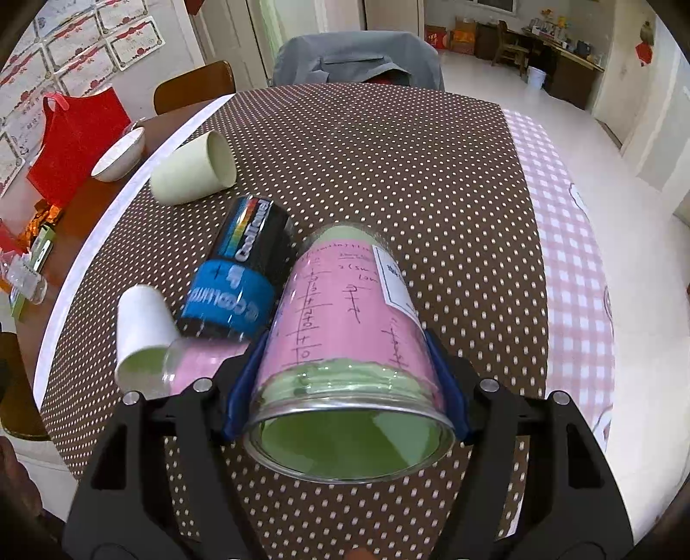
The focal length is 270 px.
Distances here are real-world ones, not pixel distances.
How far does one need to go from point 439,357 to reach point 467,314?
0.128 m

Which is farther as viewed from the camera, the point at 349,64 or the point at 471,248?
the point at 349,64

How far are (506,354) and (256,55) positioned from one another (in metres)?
2.429

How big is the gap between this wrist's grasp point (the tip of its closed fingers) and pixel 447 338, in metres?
0.098

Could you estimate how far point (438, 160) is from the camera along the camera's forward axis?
0.968 feet

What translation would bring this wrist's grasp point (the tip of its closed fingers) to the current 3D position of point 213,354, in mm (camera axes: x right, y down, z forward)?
(-84, 19, 16)

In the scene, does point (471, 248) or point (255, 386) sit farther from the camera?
point (471, 248)

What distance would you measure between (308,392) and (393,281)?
0.066 m

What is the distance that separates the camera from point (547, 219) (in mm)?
236

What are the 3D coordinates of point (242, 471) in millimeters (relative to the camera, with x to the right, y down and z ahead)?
(-79, 157, 146)

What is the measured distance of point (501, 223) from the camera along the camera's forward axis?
9.32 inches

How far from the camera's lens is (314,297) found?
0.097 meters

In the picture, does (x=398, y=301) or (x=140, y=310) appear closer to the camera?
(x=398, y=301)

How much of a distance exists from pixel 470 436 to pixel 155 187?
375 millimetres

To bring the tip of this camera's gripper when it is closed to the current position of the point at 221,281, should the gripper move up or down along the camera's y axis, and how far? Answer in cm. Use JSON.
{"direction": "up", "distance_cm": 2.6}

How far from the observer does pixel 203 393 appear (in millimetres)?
63

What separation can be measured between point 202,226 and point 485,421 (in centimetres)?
31.7

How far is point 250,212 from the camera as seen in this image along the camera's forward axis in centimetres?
19.2

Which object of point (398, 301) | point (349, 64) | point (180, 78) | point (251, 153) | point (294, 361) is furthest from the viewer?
point (180, 78)

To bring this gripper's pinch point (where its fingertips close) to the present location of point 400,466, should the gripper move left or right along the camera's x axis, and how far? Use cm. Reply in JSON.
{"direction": "right", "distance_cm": 1.9}

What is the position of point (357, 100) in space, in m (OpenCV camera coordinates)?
(0.020, -0.293, 0.406)

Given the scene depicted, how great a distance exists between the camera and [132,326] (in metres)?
0.148

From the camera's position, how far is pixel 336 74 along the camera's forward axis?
0.610 m

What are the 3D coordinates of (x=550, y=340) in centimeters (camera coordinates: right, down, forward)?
(17.5, 6.4, 17.2)

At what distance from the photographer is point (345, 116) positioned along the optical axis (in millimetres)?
376

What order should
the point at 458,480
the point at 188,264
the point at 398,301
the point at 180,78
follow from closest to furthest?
the point at 398,301, the point at 458,480, the point at 188,264, the point at 180,78

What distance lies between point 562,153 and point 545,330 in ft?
6.815
